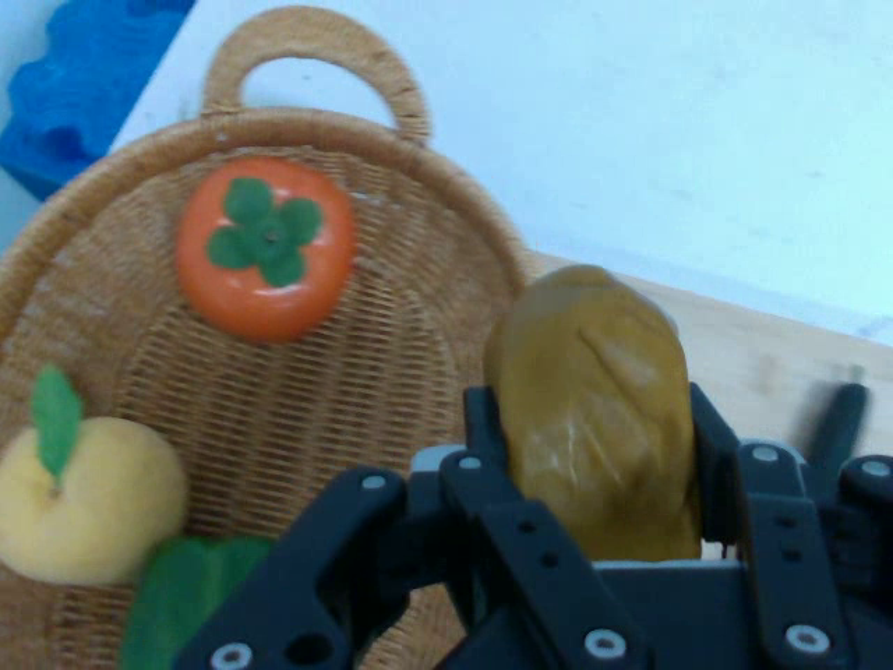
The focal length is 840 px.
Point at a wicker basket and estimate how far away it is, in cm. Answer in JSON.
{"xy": [265, 422], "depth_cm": 43.3}
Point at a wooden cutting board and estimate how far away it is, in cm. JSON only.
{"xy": [770, 370], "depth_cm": 44.0}
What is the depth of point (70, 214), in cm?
40.3
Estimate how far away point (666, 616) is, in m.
0.107
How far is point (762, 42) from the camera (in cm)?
50.6
